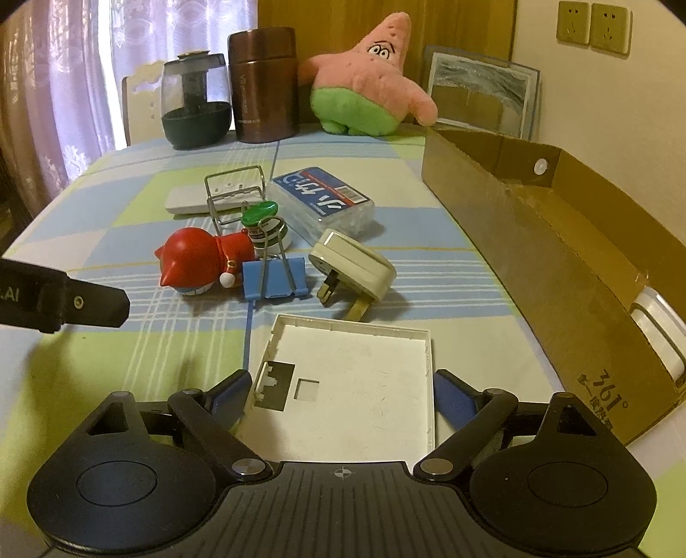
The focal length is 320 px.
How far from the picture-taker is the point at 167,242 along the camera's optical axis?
0.618ft

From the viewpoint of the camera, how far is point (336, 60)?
15.97 inches

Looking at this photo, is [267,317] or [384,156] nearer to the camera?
[267,317]

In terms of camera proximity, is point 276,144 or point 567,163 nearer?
point 567,163

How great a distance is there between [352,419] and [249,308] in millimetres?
103

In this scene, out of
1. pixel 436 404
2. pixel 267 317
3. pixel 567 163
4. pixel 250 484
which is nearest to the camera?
pixel 250 484

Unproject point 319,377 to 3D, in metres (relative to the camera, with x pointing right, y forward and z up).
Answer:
(-0.012, 0.160, -0.041)

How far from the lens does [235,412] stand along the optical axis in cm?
11.2

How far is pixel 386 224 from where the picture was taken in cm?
27.4

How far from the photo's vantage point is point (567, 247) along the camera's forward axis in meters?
0.141

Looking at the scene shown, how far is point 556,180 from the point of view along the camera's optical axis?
1.153 ft

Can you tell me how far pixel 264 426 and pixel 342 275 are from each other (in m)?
0.089

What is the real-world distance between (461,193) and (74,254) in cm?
37.8

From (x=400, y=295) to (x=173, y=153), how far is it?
45.5 cm

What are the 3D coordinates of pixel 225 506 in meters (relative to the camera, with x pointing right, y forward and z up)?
(-0.020, 0.044, -0.036)

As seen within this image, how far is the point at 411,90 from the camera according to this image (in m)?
0.416

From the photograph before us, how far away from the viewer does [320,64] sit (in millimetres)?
425

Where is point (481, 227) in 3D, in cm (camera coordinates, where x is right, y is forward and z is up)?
(11.0, 23.4, 5.5)

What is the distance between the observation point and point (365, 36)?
430mm

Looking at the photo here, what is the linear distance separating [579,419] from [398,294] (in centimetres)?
15.0

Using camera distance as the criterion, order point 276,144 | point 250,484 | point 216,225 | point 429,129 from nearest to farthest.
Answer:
point 250,484, point 216,225, point 429,129, point 276,144

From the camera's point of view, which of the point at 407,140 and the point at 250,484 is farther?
the point at 407,140

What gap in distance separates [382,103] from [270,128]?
17.7 cm
